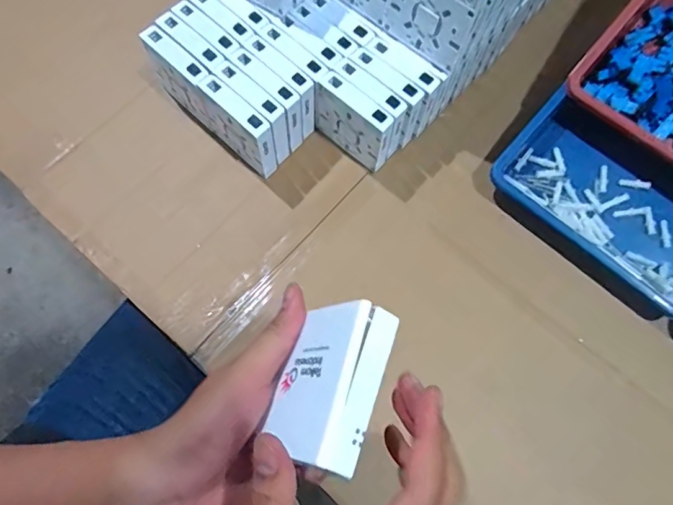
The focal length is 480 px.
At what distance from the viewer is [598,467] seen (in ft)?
1.551

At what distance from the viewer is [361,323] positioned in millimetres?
254

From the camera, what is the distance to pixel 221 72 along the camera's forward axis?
486 mm

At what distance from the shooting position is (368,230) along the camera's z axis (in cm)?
53.9

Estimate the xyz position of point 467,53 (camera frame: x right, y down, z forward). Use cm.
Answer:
(13.2, -20.0, 48.3)

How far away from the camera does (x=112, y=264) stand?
1.655ft

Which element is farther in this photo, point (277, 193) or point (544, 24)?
point (544, 24)

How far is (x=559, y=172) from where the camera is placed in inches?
20.72

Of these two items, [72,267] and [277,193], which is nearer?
[277,193]

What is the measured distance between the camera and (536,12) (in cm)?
61.3

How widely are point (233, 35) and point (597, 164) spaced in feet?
1.345

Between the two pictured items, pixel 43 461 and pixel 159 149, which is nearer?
pixel 43 461

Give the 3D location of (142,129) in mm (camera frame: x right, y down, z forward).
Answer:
(-229, -146, 571)

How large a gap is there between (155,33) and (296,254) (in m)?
0.270

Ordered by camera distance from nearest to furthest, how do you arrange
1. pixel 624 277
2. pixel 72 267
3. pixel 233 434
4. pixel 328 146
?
1. pixel 233 434
2. pixel 624 277
3. pixel 328 146
4. pixel 72 267

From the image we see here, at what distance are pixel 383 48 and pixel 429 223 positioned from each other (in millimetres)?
196

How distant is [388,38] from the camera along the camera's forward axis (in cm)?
50.2

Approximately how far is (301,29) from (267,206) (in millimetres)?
189

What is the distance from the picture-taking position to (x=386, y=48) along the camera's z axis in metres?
0.499

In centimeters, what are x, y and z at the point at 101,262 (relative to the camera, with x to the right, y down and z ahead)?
(-24.6, 1.0, 50.5)

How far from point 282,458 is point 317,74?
15.09 inches

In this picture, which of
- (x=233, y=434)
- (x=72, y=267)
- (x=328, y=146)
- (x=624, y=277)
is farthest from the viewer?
(x=72, y=267)

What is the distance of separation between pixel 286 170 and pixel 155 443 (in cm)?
34.1
